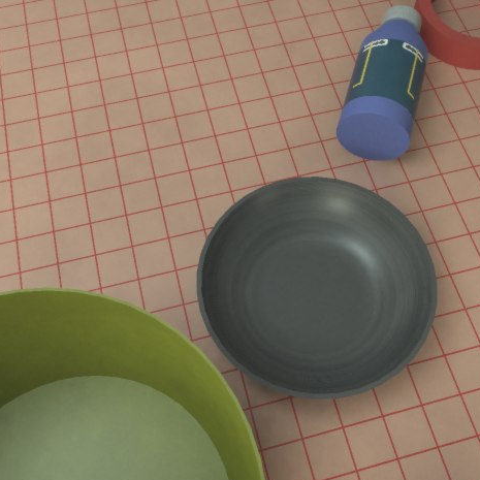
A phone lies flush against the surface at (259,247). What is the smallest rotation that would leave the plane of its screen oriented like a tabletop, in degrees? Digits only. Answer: 31
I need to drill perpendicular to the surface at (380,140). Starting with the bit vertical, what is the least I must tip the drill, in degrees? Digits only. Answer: 90
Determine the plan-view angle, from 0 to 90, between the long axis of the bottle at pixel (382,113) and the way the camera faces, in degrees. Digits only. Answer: 20
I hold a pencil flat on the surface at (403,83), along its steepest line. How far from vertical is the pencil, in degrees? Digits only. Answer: 65
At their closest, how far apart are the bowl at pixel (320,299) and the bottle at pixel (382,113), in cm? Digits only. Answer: 4.3
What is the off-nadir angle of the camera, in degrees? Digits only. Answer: 27
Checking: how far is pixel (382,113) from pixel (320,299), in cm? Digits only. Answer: 12.8
